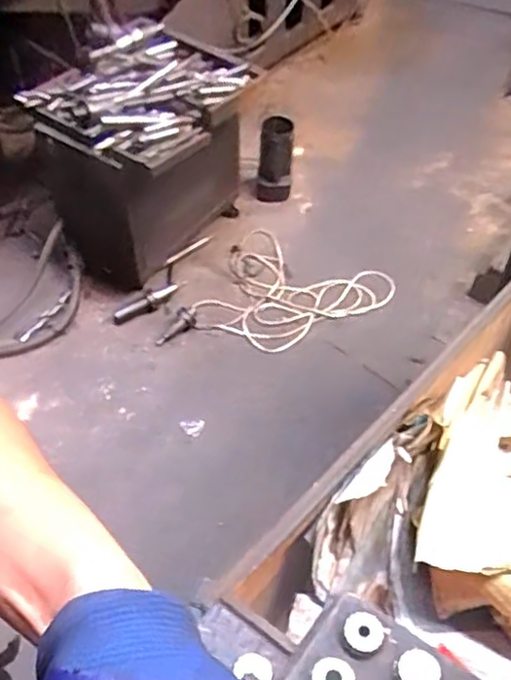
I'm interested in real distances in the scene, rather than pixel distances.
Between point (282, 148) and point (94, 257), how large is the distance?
64.9cm

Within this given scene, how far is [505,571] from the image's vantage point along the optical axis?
74.4 cm

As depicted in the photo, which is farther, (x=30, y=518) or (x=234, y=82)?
(x=234, y=82)

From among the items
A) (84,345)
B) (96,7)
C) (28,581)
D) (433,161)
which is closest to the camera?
(28,581)

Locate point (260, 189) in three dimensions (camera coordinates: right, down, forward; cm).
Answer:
(1.2, -45.9, 216.2)

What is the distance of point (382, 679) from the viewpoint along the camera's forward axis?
1.395 ft

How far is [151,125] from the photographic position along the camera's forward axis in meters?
1.614

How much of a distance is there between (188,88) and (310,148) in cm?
62.3

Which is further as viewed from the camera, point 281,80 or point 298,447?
point 281,80

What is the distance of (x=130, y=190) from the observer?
5.435ft

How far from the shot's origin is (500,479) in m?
0.925

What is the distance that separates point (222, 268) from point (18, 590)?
1.748m

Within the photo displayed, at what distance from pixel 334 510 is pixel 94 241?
4.554 ft

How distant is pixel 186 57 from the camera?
1823 millimetres

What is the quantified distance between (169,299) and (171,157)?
1.332 feet

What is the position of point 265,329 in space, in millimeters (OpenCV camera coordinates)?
(25, -20, 1840)

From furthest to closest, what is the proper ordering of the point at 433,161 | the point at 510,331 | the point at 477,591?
the point at 433,161 > the point at 510,331 > the point at 477,591

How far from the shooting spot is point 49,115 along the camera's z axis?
168.0 cm

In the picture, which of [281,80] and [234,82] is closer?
[234,82]

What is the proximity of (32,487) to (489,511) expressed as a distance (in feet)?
2.279

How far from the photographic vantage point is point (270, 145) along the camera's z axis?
210.7cm

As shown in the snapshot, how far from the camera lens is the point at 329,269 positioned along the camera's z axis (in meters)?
1.929

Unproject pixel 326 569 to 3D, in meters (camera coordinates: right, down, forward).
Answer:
(0.092, 0.296, 0.799)
